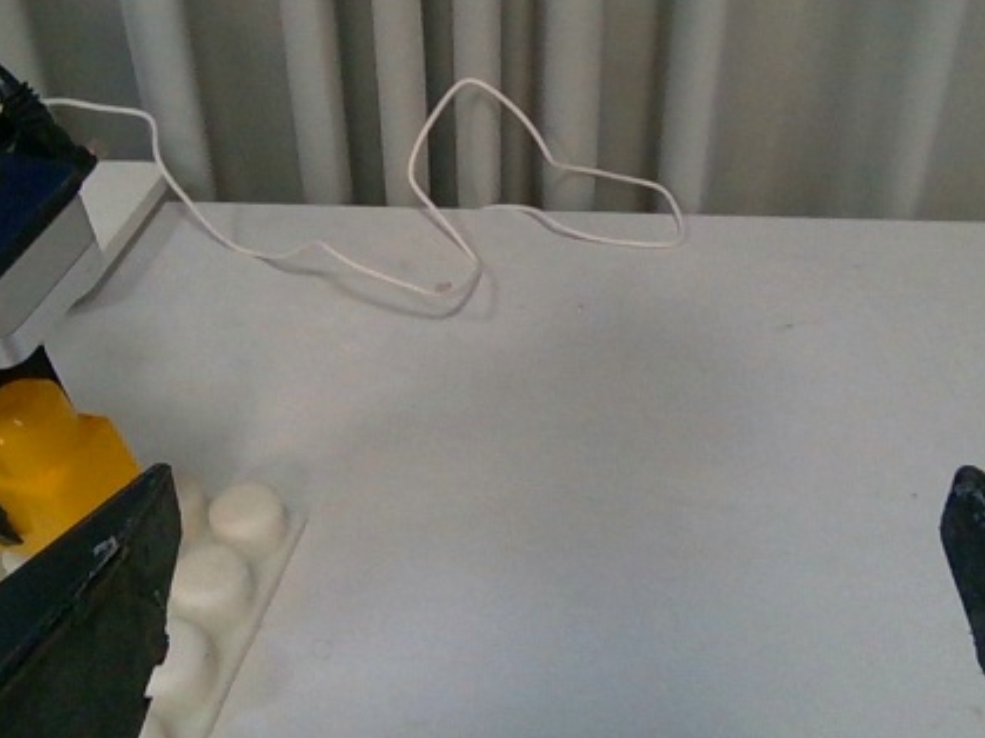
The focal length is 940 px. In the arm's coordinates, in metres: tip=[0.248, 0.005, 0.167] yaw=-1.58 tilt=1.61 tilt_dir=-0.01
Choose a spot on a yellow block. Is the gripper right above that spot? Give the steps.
Yellow block: at (22, 445)
Spot straight below the gripper: below the picture
Offset right in the picture ~ -0.139 m
Offset up in the picture ~ 0.135 m
Picture right, in the arm's axes = (cos(yaw), sin(yaw)) = (cos(-1.58), sin(-1.58)) = (-0.009, -1.000)
Picture up, in the arm's axes = (-sin(yaw), cos(yaw)) = (1.000, -0.009)
Move = offset right * picture right + offset up * picture up = -0.139 * (-0.009, -1.000) + 0.135 * (1.000, -0.009) = (0.136, 0.138) m
New position = tip + move = (0.248, 0.005) + (0.136, 0.138) = (0.384, 0.143) m
Distance to move = sqrt(0.136**2 + 0.138**2) = 0.194 m
Lined up (within 0.02 m)? 0.194 >= 0.02, so no
